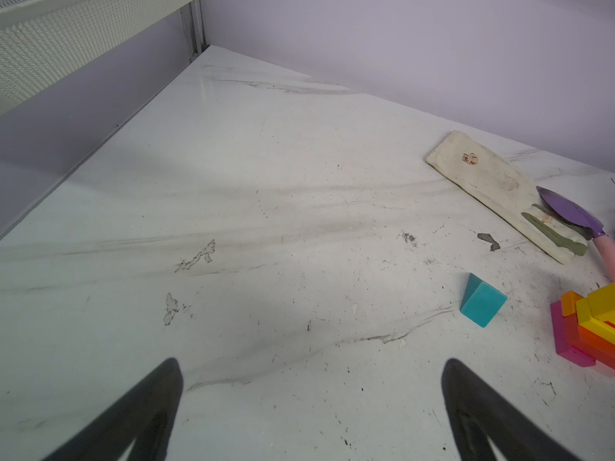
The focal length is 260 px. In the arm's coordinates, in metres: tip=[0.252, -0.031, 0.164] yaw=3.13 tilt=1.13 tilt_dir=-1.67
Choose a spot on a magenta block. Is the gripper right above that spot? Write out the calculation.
Magenta block: at (575, 356)
Where the gripper would land: (280, 414)
Error right in the picture ~ 0.308 m
Error up in the picture ~ 0.047 m
Picture right, in the arm's axes = (cos(yaw), sin(yaw)) = (cos(3.13), sin(3.13)) = (-1.000, 0.012)
Picture up, in the arm's axes = (-sin(yaw), cos(yaw)) = (-0.012, -1.000)
Move = error right * picture right + error up * picture up = 0.308 * (-1.000, 0.012) + 0.047 * (-0.012, -1.000) = (-0.309, -0.043) m
Target = tip + move = (0.252, -0.031) + (-0.309, -0.043) = (-0.057, -0.074) m
Length of the move = sqrt((-0.309)**2 + (-0.043)**2) = 0.312 m
Lined up (within 0.02 m)? 0.312 >= 0.02, so no
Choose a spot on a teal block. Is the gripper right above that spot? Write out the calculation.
Teal block: at (483, 301)
Where the gripper would land: (280, 414)
Error right in the picture ~ 0.215 m
Error up in the picture ~ 0.094 m
Picture right, in the arm's axes = (cos(yaw), sin(yaw)) = (cos(3.13), sin(3.13)) = (-1.000, 0.012)
Picture up, in the arm's axes = (-sin(yaw), cos(yaw)) = (-0.012, -1.000)
Move = error right * picture right + error up * picture up = 0.215 * (-1.000, 0.012) + 0.094 * (-0.012, -1.000) = (-0.216, -0.091) m
Target = tip + move = (0.252, -0.031) + (-0.216, -0.091) = (0.036, -0.122) m
Length of the move = sqrt((-0.216)**2 + (-0.091)**2) = 0.234 m
Lined up (within 0.02 m)? 0.234 >= 0.02, so no
